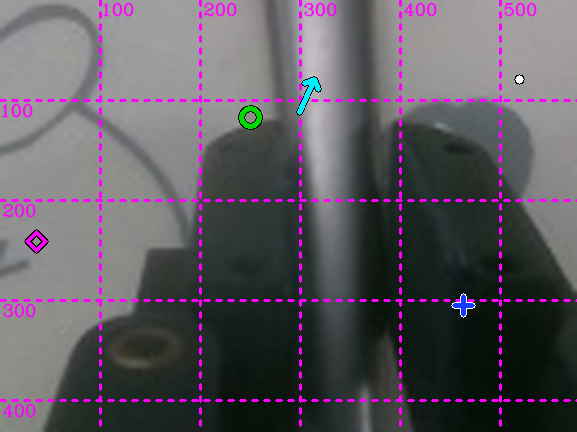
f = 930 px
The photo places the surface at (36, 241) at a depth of 4.4 inches.
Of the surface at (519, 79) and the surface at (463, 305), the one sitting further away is the surface at (519, 79).
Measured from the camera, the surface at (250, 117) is 4.3 inches away.
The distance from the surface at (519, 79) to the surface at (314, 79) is 1.3 inches.
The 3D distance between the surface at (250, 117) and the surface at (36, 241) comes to 1.2 inches.
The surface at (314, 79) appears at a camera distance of 3.8 inches.
